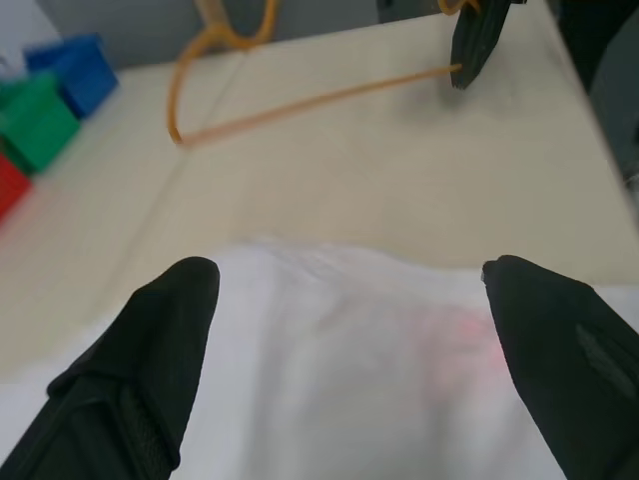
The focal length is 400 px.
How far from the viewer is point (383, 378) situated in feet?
0.628

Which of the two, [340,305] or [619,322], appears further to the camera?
[340,305]

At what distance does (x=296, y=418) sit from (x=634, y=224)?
22.0cm

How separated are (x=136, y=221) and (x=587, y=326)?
38.8 cm

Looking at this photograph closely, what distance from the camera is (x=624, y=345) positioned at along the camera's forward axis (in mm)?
60

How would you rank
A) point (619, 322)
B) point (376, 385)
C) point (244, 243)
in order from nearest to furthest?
point (619, 322) → point (376, 385) → point (244, 243)

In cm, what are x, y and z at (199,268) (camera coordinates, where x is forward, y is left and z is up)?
(9.3, 2.8, -0.6)

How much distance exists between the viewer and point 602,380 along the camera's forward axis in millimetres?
61

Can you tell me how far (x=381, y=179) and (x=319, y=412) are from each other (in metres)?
0.185

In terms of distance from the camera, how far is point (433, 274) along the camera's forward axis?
0.228 meters

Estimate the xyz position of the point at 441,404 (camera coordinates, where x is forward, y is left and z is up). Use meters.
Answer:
(0.176, -0.055, -0.073)

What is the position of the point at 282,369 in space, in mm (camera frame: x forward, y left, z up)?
(209, 19, -67)

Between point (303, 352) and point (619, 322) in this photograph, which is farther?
point (303, 352)

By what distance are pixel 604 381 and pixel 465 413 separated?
12.5cm

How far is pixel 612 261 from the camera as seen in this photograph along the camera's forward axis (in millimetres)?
215

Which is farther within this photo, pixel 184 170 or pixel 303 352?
pixel 184 170

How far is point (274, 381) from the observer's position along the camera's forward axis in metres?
0.205

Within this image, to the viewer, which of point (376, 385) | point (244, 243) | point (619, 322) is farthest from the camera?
point (244, 243)

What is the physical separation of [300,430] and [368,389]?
0.038 metres

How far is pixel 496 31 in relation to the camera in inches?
11.28

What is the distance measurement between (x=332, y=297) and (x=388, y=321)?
0.123ft

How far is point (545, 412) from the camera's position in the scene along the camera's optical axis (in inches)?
2.95

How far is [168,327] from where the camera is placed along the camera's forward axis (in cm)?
7.0
